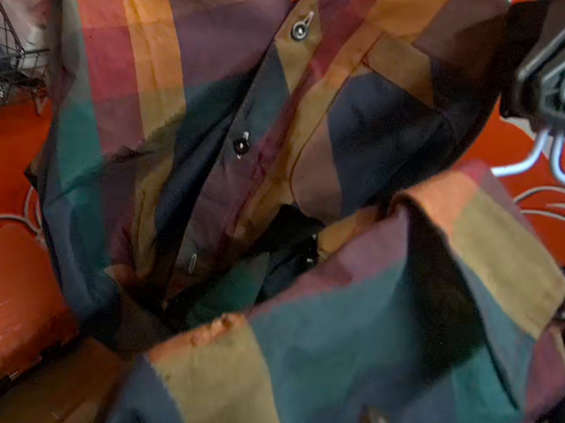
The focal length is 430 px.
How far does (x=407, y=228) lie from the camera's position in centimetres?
20.0

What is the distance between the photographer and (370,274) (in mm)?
183

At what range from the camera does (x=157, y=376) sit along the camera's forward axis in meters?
0.127

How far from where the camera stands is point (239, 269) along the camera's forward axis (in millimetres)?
399

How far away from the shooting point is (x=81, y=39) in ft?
0.936

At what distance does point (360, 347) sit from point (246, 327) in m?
0.057

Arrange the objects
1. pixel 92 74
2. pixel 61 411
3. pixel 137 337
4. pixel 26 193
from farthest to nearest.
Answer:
pixel 26 193, pixel 61 411, pixel 137 337, pixel 92 74

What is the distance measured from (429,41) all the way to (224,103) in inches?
5.60

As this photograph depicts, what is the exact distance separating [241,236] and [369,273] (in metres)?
0.164

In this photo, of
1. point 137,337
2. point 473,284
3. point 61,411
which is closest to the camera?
point 473,284

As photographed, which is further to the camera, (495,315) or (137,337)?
(137,337)

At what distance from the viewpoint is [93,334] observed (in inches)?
13.68

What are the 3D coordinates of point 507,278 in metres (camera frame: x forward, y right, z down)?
(0.212, 0.090, 0.026)

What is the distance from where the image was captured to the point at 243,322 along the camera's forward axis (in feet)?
0.475

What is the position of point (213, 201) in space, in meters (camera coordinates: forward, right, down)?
(0.334, -0.055, -0.007)

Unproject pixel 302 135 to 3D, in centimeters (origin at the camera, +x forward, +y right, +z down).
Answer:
(31.0, 1.2, -5.0)

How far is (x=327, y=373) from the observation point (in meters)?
0.170

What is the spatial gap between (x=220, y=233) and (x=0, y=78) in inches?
9.39

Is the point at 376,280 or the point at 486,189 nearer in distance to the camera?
the point at 376,280

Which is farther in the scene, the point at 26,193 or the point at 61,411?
the point at 26,193

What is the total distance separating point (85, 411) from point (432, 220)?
37.5cm

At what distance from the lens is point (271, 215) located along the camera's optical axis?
320 mm

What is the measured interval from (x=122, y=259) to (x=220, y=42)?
0.220m
